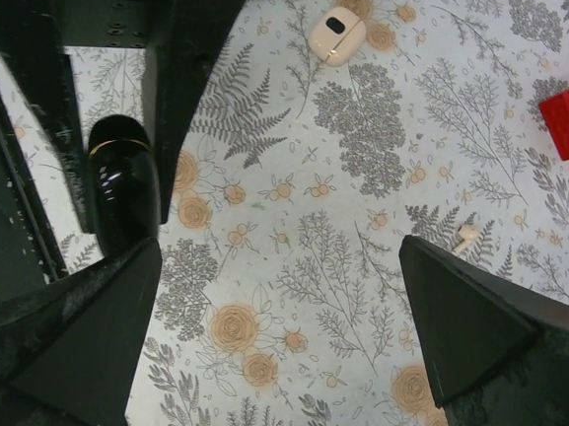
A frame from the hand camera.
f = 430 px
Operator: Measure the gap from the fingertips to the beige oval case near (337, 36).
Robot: About 29.5 centimetres.
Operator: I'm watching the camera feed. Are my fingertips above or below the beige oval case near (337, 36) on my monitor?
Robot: Below.
